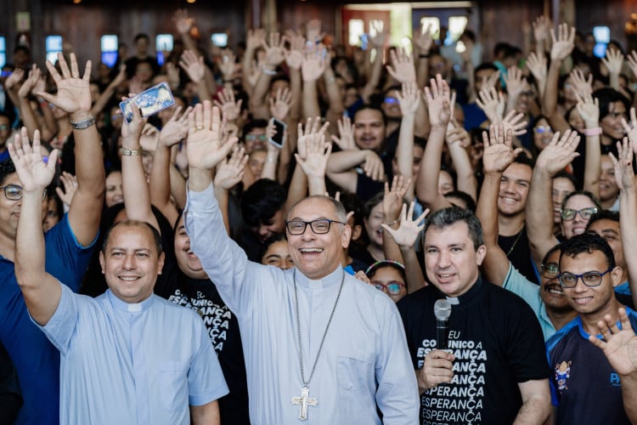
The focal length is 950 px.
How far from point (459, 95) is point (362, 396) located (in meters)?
6.04

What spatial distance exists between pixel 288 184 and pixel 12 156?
2894 millimetres

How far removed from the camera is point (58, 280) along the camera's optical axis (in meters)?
3.41

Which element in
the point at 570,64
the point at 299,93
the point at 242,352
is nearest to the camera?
the point at 242,352

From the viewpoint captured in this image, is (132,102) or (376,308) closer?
(376,308)

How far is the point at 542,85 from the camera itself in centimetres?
737

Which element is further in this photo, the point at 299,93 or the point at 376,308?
the point at 299,93

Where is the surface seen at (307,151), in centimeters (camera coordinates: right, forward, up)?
(-5, 452, 29)

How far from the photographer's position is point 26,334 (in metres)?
3.43

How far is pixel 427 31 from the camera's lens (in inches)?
323

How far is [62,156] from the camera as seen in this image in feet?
18.7

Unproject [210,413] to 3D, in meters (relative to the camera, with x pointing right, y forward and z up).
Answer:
(-0.39, 3.45, -0.73)

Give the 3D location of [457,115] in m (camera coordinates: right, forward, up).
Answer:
(0.97, 6.65, 0.68)

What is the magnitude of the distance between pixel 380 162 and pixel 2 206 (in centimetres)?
233

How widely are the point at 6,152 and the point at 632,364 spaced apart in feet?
15.7

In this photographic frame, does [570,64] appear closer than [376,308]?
No

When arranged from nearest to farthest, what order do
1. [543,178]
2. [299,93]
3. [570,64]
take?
[543,178]
[299,93]
[570,64]

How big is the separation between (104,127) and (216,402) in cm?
448

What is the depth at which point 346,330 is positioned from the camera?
3318mm

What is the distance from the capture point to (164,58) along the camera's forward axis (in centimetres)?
1077

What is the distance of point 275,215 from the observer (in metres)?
4.91

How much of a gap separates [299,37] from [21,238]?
4388 mm

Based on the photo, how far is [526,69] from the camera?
9.27m
